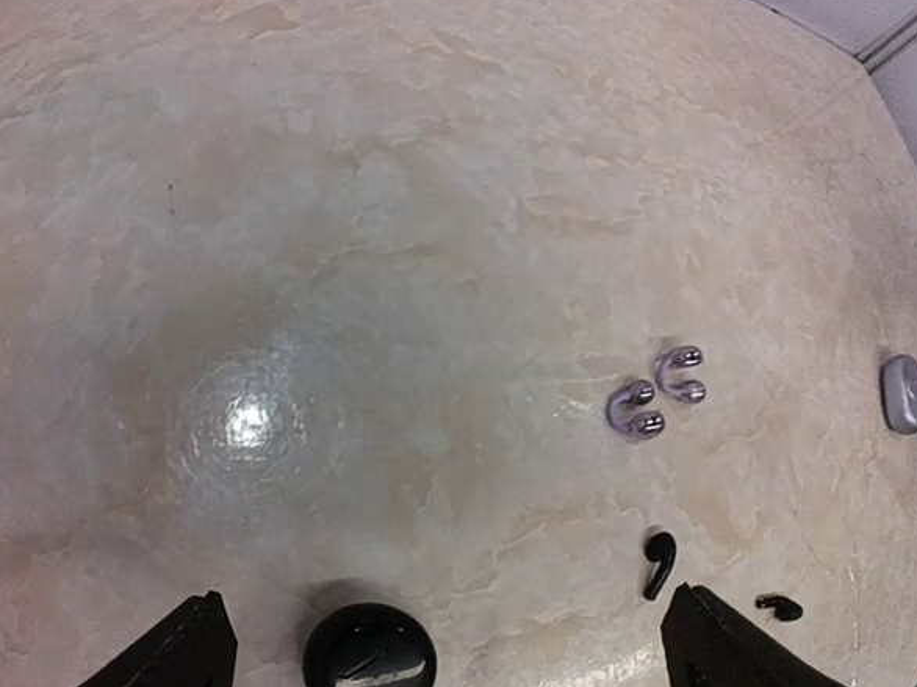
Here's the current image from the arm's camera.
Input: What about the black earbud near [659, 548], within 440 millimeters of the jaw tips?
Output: Yes.
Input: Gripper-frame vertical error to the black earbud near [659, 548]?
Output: Down 98 millimeters.
